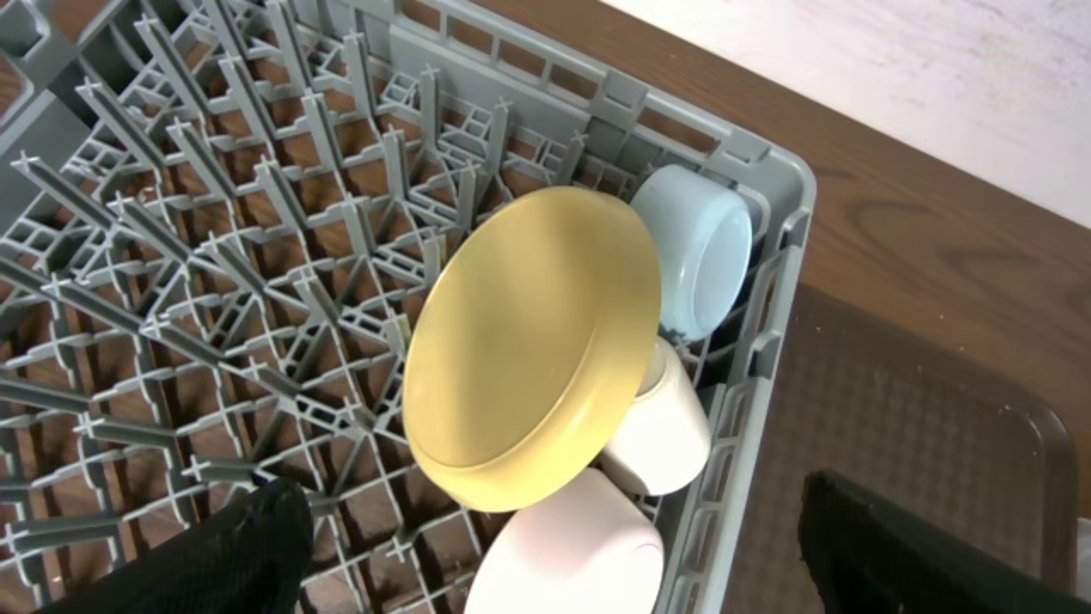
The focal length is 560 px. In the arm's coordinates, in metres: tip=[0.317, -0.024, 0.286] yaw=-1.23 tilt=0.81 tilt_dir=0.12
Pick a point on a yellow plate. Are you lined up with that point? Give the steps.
Yellow plate: at (532, 347)
Going straight down, the gripper lands at: (462, 497)
Gap right in the image: about 0.027 m
Gap up in the image: about 0.068 m
Image right, in the arm's axes = (cos(yaw), sin(yaw)) = (cos(-1.23), sin(-1.23)) = (0.334, -0.942)
Image up, in the arm's axes = (-sin(yaw), cos(yaw)) = (0.942, 0.334)
Move = gap right * image right + gap up * image up = 0.027 * (0.334, -0.942) + 0.068 * (0.942, 0.334) = (0.073, -0.003) m
Goal = tip + move = (0.317, -0.024) + (0.073, -0.003) = (0.390, -0.027) m
Length of the move = sqrt(0.073^2 + (-0.003)^2) = 0.073 m
Lined up (within 0.02 m)? 0.073 >= 0.02, so no
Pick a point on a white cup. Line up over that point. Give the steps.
White cup: at (653, 457)
Going straight down, the gripper lands at: (462, 497)
Gap right in the image: about 0.110 m
Gap up in the image: about 0.022 m
Image right, in the arm's axes = (cos(yaw), sin(yaw)) = (cos(-1.23), sin(-1.23)) = (0.334, -0.942)
Image up, in the arm's axes = (-sin(yaw), cos(yaw)) = (0.942, 0.334)
Move = gap right * image right + gap up * image up = 0.110 * (0.334, -0.942) + 0.022 * (0.942, 0.334) = (0.057, -0.096) m
Goal = tip + move = (0.317, -0.024) + (0.057, -0.096) = (0.374, -0.120) m
Length of the move = sqrt(0.057^2 + (-0.096)^2) = 0.112 m
Lined up to begin with (within 0.02 m)? 0.112 >= 0.02, so no
